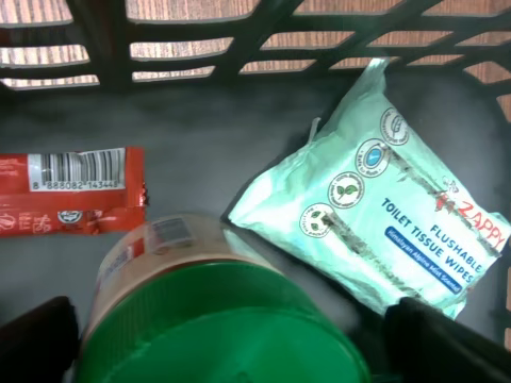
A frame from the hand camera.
Q1. If the camera were centred on the barcode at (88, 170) and should pan to centre the green ribbed cap at (218, 323), which pan direction would be an error, left or right?
A: right
B: left
A1. B

Q2. If the barcode tows the green ribbed cap at (218, 323) behind it, which way is the pair heading in the image, right or left?
A: left
B: right
A2. A

Q3. If a lamp at the camera lit two equally pale objects, which would get less light, the barcode or the green ribbed cap at (218, 323)?
A: the barcode
B: the green ribbed cap
A3. A

Q4. Reading the image line by line, starting at the top like a page of text, which of the barcode or the green ribbed cap at (218, 323) comes earlier?
A: the green ribbed cap
B: the barcode
A4. B

Q5. If the picture loses rows of pixels from its top, does the green ribbed cap at (218, 323) outlast the barcode?
A: no
B: yes
A5. B

